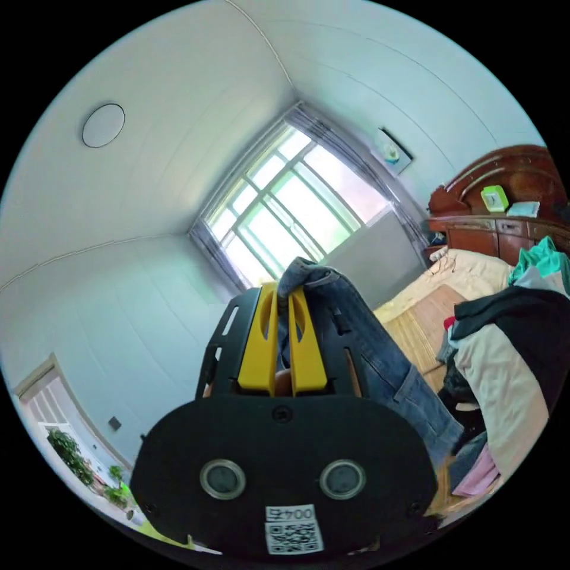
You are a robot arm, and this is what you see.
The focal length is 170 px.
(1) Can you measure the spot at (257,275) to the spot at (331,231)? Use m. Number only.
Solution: 1.56
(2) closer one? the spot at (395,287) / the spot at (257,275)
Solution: spot at (395,287)
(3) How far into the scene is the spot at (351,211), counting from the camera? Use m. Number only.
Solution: 2.18
